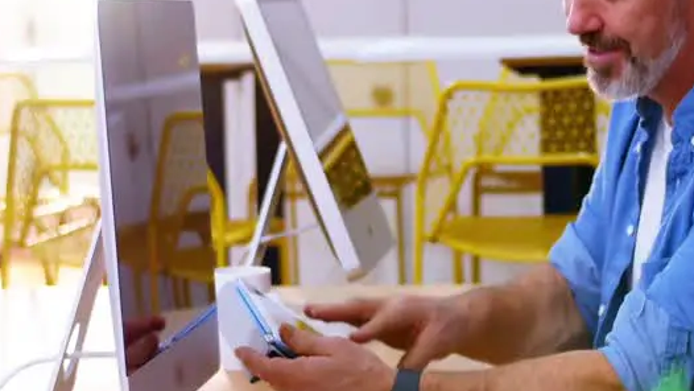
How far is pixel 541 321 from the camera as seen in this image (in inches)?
100

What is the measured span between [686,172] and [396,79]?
3280 millimetres

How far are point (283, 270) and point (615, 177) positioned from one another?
9.23 ft

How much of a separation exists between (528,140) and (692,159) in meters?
2.83

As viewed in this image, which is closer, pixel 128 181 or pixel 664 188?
pixel 128 181

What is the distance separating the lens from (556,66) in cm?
547

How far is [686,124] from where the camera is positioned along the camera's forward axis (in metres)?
2.23

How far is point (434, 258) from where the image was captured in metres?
5.87

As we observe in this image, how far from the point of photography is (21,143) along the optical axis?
5.89 m

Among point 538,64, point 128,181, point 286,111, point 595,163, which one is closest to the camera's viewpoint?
point 128,181

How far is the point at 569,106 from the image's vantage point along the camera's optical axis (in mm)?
4641

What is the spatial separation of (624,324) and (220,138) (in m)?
3.53

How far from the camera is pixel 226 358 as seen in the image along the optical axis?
2426 mm

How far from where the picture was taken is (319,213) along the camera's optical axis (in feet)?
7.29

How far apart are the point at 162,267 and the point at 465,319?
2.43 feet

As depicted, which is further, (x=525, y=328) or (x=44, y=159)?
(x=44, y=159)

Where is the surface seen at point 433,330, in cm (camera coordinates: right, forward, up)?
(11, 242, -18)

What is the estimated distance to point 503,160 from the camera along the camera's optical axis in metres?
4.64

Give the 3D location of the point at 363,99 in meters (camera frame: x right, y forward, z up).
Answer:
(0.05, 5.48, 0.29)

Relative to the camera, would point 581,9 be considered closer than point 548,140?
Yes

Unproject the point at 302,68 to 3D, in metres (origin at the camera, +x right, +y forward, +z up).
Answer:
(-0.06, 2.39, 0.17)

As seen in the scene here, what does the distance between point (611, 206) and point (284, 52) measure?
541 millimetres

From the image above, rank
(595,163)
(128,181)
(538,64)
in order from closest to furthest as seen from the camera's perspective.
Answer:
(128,181), (595,163), (538,64)
